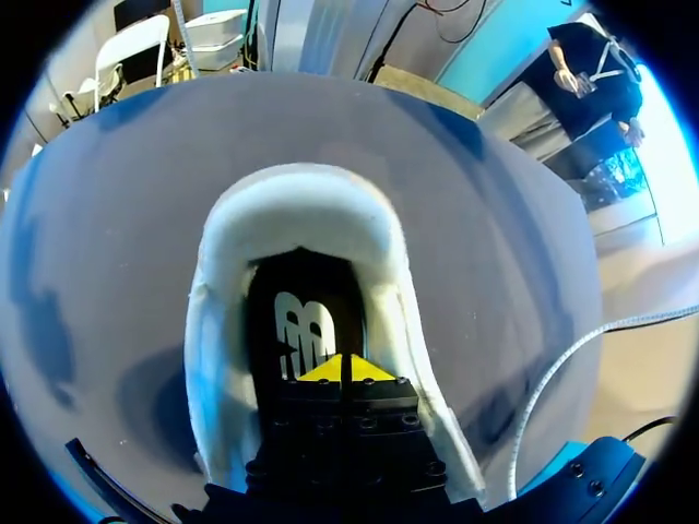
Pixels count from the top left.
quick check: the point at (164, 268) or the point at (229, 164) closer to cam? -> The point at (164, 268).
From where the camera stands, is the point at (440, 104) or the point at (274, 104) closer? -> The point at (274, 104).
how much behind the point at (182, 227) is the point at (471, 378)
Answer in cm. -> 3.6 cm.
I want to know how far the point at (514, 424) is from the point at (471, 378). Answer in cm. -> 13.3 cm.
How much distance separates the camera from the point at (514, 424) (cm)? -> 18.0 cm.
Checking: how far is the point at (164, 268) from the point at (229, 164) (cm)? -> 9.7 cm.
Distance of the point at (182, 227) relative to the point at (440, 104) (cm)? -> 215.5 cm.
